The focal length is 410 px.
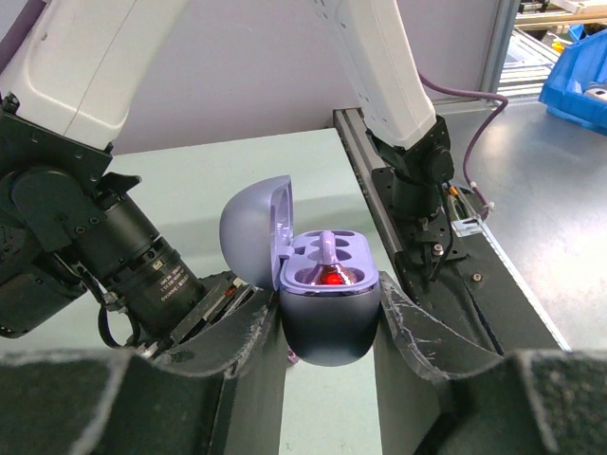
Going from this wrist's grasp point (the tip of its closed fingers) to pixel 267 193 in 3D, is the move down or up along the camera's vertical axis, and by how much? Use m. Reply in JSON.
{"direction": "up", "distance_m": 0.028}

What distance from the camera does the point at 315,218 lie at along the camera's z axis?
0.555 meters

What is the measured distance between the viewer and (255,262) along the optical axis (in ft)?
0.348

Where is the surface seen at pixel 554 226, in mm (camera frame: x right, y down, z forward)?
(327, -2, 503)

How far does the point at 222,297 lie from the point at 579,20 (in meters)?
1.578

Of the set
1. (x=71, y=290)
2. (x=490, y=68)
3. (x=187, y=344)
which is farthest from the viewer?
(x=490, y=68)

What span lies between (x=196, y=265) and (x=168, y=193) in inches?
6.50

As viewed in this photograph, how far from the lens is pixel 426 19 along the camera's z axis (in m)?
0.682

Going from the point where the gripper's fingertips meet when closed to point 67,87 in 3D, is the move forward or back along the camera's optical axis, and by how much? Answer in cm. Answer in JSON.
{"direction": "forward", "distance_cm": 8.6}

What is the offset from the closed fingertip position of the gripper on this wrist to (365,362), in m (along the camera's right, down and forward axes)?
(0.050, 0.112, 0.245)

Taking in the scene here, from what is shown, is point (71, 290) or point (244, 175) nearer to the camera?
point (71, 290)

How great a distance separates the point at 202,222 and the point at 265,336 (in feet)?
1.607

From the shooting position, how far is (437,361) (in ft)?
0.226

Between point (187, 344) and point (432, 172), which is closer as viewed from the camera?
point (187, 344)

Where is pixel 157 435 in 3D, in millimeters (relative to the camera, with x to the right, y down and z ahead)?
(-17, 24, 49)

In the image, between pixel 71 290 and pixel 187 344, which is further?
pixel 71 290

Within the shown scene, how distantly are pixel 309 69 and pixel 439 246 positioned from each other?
413 millimetres

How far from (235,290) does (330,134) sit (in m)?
0.446

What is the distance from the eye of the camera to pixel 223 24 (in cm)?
64.7

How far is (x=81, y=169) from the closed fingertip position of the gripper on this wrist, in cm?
18.8

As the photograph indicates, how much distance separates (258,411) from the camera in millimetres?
88

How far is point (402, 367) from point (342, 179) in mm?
547

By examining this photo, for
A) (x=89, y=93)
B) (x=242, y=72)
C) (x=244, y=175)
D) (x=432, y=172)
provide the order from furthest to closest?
(x=242, y=72)
(x=244, y=175)
(x=432, y=172)
(x=89, y=93)

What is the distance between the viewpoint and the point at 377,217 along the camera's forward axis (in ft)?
1.799

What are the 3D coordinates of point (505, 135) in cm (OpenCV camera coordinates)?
(34.7, -15.9, 67.2)

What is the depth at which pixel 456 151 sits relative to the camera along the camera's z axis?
64.3 cm

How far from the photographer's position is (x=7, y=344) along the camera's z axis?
44.8 cm
